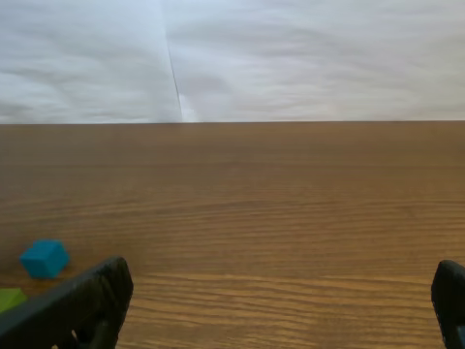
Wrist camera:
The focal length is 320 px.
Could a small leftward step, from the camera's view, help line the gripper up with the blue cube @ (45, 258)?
yes
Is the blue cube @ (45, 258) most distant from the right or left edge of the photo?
right
